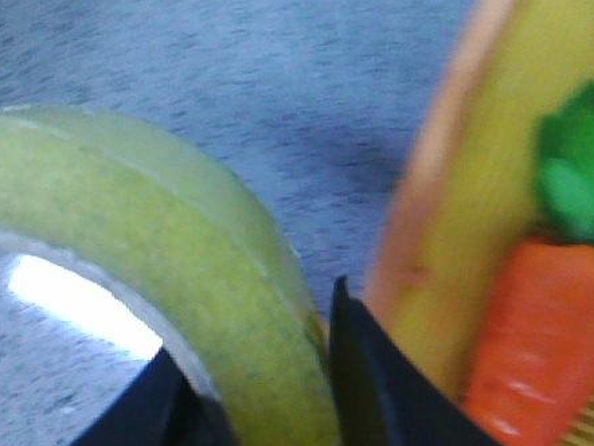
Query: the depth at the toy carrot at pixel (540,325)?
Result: Maybe 21.7 cm.
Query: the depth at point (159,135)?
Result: Maybe 10.4 cm.
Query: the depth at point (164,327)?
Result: Maybe 8.2 cm.
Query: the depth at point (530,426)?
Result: Maybe 22.0 cm.
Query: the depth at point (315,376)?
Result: Maybe 8.8 cm.
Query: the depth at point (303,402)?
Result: Maybe 8.8 cm.
